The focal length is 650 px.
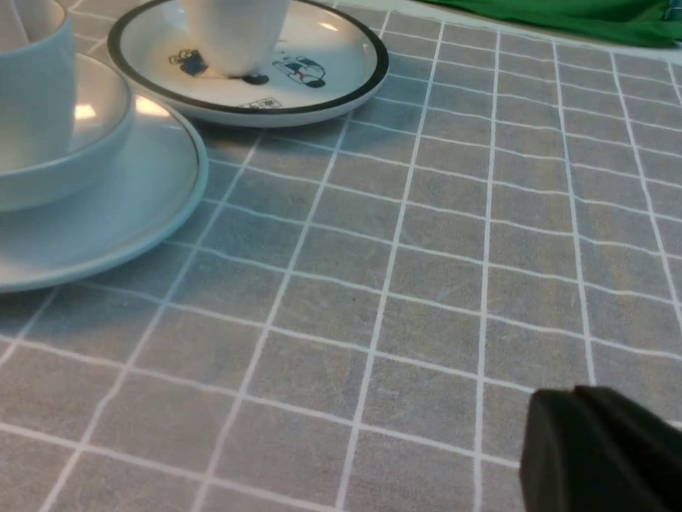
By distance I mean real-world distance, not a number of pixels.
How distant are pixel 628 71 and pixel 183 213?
418 mm

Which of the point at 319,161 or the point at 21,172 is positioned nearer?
the point at 21,172

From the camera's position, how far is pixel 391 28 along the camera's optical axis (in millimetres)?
567

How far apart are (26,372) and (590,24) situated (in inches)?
21.68

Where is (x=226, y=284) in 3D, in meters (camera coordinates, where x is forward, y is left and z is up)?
(0.316, 0.056, -0.014)

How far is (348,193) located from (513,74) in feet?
0.73

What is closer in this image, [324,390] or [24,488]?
[24,488]

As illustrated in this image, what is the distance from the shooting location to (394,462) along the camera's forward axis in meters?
0.25

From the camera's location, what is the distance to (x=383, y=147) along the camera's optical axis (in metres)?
0.42

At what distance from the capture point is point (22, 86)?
0.932ft

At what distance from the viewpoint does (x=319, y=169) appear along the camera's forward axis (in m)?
0.40

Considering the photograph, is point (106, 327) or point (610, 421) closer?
point (610, 421)

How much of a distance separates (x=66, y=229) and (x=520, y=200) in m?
0.26

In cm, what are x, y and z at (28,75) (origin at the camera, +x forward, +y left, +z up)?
(28.2, 13.4, 7.8)

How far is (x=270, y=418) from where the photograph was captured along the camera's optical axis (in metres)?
0.26

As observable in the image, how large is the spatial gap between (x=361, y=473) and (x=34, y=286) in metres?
0.16

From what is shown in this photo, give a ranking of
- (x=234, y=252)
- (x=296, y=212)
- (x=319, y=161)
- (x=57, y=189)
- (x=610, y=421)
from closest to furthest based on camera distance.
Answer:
1. (x=610, y=421)
2. (x=57, y=189)
3. (x=234, y=252)
4. (x=296, y=212)
5. (x=319, y=161)

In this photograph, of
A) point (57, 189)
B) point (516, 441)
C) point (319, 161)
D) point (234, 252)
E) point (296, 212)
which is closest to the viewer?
point (516, 441)

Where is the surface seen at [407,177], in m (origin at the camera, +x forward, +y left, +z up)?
(0.401, -0.041, 0.048)

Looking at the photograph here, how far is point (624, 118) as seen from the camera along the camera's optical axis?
1.613ft

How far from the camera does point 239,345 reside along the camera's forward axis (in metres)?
0.29

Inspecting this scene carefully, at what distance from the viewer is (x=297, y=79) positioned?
46.6 centimetres

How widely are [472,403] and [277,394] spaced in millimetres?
84
